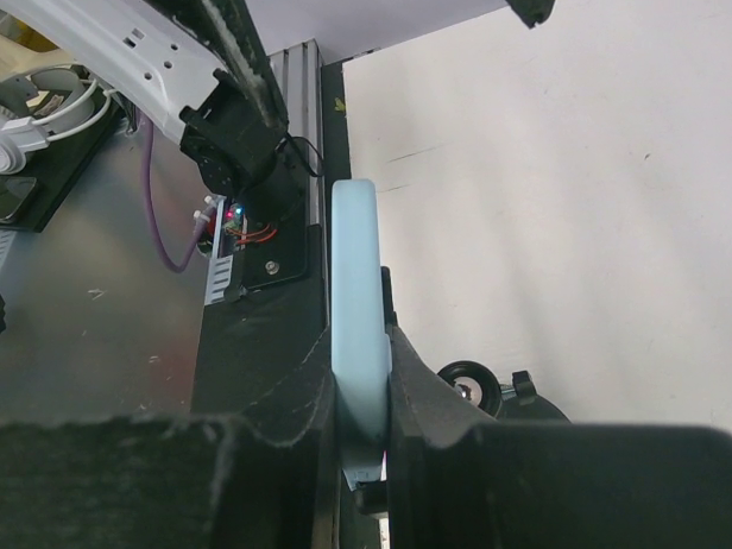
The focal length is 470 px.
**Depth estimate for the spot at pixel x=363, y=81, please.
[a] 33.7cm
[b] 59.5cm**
[b]

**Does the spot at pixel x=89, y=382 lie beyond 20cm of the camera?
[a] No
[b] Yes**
[b]

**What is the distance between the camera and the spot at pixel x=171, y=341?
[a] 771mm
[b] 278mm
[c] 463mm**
[c]

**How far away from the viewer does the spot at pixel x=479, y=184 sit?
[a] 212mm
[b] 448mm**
[b]

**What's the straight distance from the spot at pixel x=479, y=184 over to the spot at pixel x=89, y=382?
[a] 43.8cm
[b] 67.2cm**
[a]

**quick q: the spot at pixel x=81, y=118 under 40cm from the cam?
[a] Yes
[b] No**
[b]

